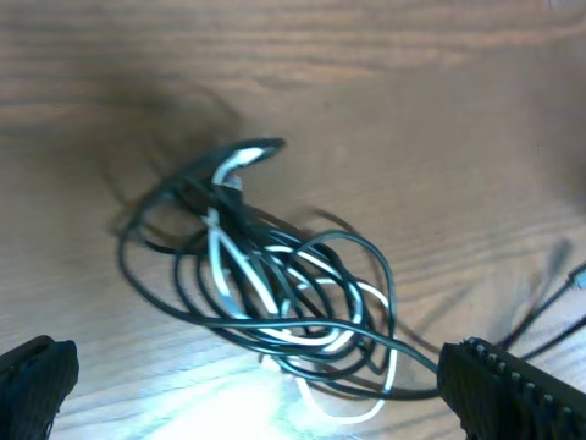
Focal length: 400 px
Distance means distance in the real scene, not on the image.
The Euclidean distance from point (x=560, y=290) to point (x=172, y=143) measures 33.8 cm.
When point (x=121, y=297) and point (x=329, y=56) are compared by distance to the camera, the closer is point (x=121, y=297).
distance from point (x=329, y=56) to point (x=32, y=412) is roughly 29.7 cm
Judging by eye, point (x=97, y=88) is 24.6 cm from the camera.
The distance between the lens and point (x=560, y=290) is 35.2 cm.
